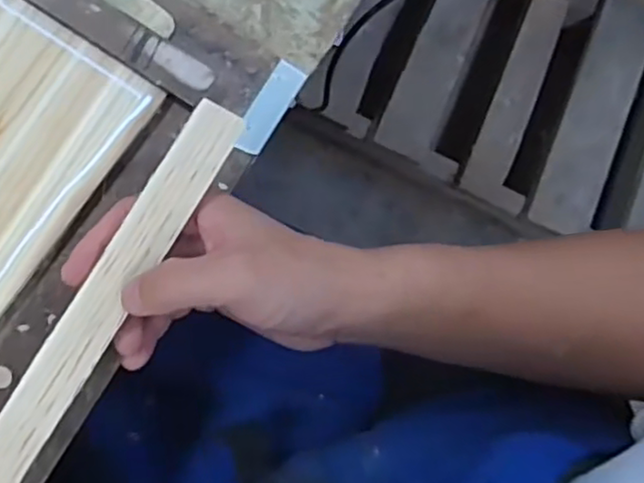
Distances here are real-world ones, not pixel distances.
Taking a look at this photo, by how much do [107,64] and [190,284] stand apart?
0.501ft

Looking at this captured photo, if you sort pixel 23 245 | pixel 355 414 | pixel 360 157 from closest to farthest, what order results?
pixel 23 245
pixel 355 414
pixel 360 157

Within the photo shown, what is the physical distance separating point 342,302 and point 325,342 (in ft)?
0.118

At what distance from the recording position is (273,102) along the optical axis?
0.403 metres

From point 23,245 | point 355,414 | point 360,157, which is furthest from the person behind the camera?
point 360,157

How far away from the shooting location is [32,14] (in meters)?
0.352

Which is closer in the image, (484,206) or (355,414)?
(355,414)

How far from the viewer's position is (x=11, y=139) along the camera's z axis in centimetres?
35.1

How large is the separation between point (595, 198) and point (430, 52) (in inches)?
13.84

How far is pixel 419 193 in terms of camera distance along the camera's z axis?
3.729 ft

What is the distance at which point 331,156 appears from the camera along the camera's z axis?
44.05 inches

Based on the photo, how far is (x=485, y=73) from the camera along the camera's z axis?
112.1 centimetres

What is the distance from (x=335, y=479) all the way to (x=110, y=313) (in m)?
0.168

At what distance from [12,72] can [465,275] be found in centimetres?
27.7

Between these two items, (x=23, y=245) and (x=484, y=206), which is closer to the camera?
(x=23, y=245)

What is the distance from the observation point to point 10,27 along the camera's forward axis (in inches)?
13.78

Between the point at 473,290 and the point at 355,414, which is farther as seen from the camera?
the point at 355,414

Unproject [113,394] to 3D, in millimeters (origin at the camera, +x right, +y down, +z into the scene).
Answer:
(-157, 114, 494)

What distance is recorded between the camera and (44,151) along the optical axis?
0.357 metres

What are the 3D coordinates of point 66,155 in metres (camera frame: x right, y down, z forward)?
(-0.149, -0.049, 0.362)

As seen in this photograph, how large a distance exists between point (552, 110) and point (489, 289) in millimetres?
824

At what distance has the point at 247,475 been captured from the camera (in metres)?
0.424

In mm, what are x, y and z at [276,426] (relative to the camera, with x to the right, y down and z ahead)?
(-35, 120, 468)
